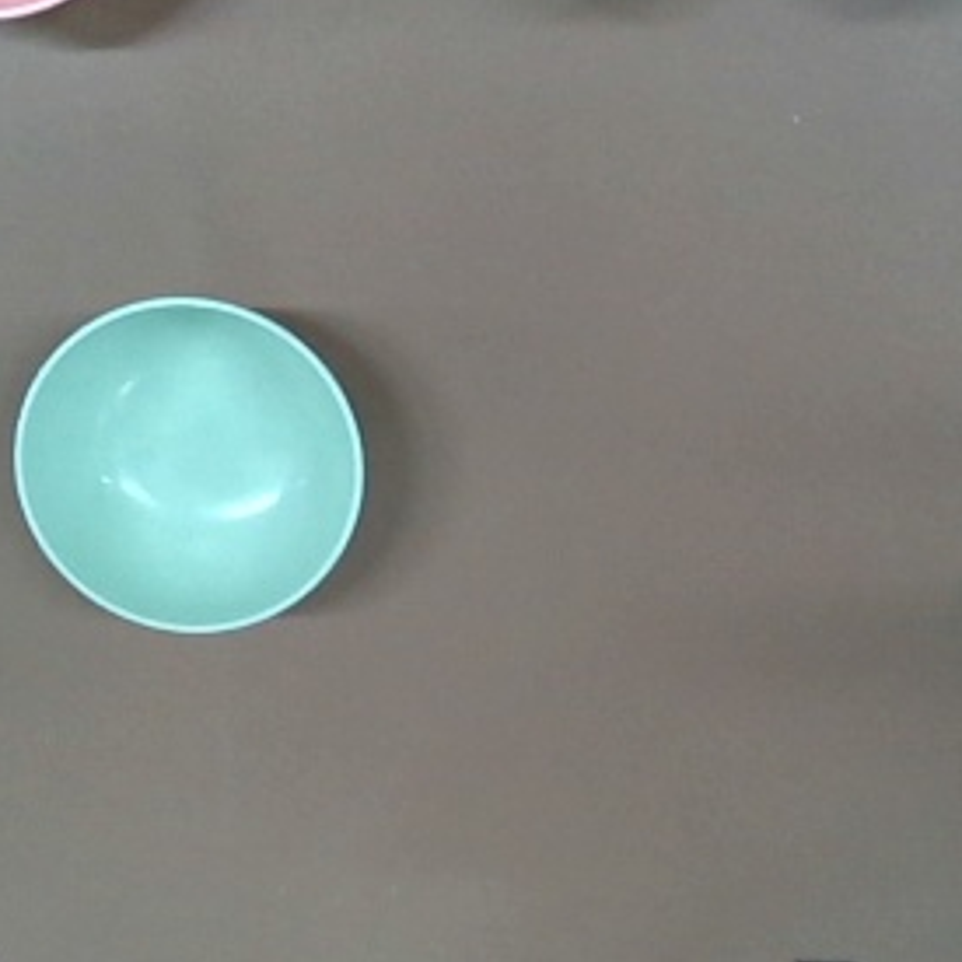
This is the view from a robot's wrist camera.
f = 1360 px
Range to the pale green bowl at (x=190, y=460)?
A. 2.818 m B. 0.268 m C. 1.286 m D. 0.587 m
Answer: D. 0.587 m
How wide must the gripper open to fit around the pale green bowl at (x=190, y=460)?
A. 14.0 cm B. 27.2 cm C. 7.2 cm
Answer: A. 14.0 cm
